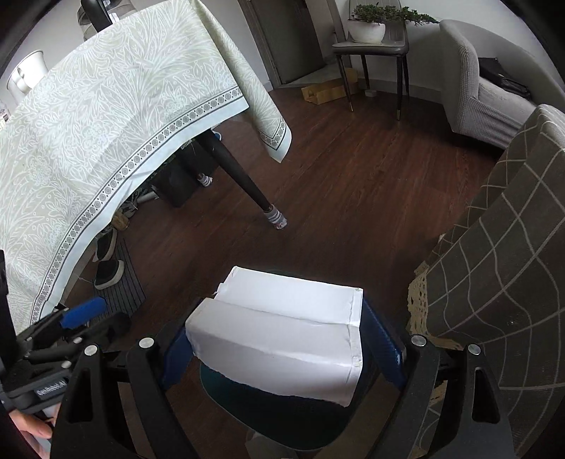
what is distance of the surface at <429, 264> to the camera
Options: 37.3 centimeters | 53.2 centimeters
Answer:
37.3 centimeters
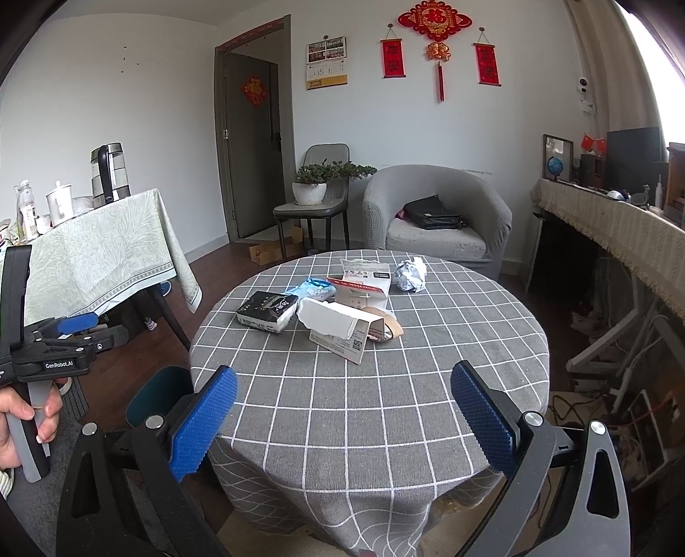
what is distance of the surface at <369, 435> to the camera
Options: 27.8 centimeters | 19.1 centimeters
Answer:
19.1 centimeters
